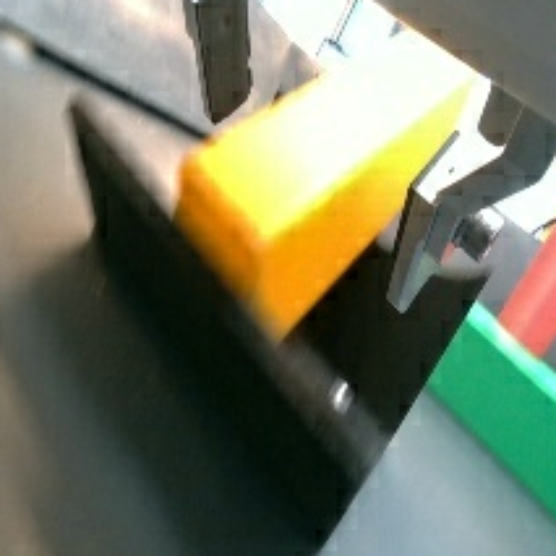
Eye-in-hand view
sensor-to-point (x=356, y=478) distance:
88 millimetres.
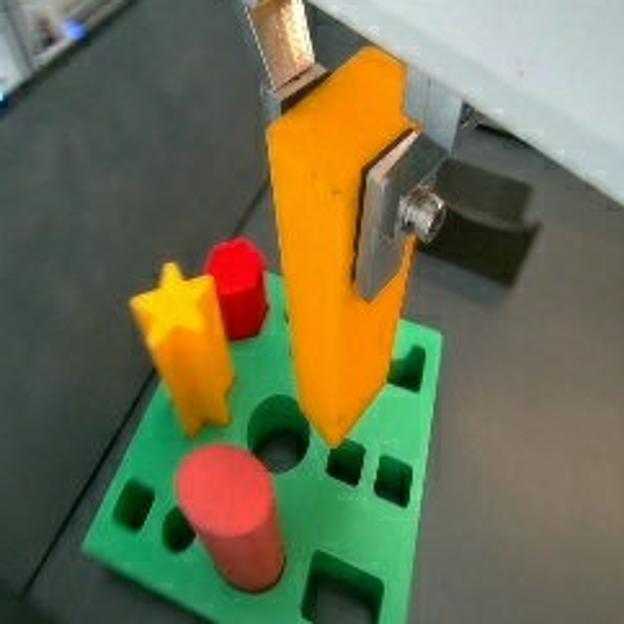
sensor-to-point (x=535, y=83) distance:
66 millimetres.
